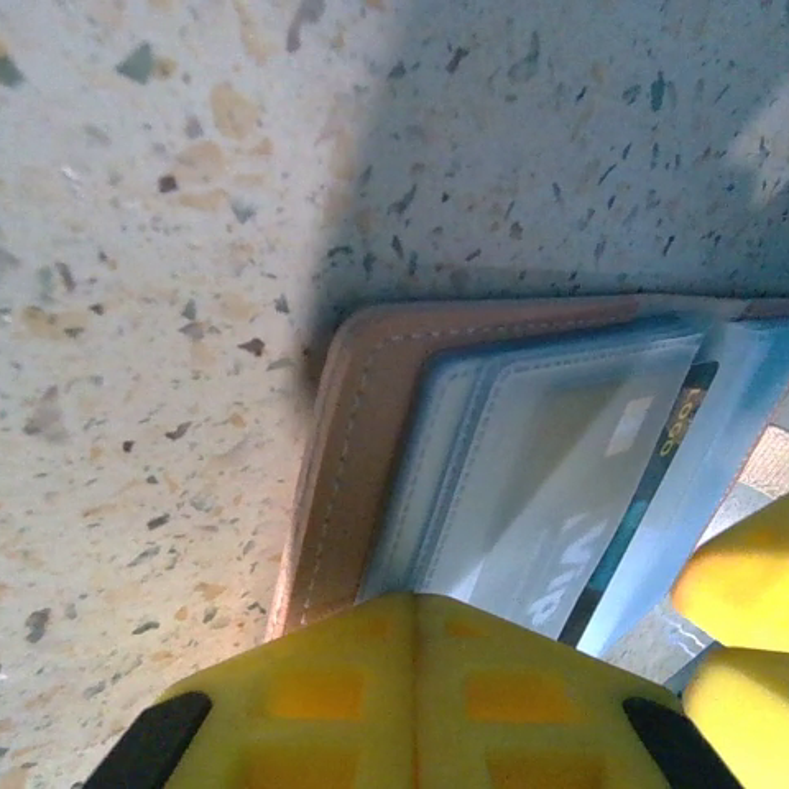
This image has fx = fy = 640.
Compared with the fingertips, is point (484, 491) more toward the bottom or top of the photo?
top
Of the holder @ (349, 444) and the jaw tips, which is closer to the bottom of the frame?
the jaw tips
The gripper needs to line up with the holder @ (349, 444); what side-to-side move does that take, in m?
left by 0.008
